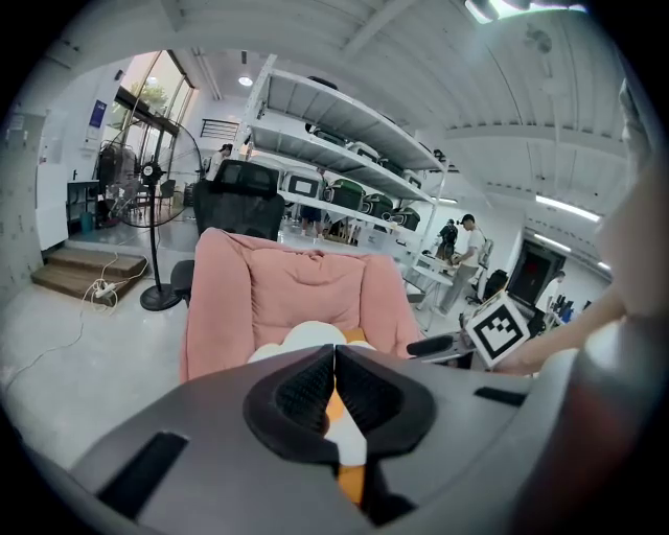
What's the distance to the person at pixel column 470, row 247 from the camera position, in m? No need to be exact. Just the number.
1.9
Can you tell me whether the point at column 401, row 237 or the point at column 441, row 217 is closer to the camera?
point at column 401, row 237
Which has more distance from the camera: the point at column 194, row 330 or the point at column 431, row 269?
point at column 431, row 269
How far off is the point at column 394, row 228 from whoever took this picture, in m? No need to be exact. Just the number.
1.5
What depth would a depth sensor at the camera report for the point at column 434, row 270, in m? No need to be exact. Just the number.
2.1
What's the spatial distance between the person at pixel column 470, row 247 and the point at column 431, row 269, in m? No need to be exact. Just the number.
0.7
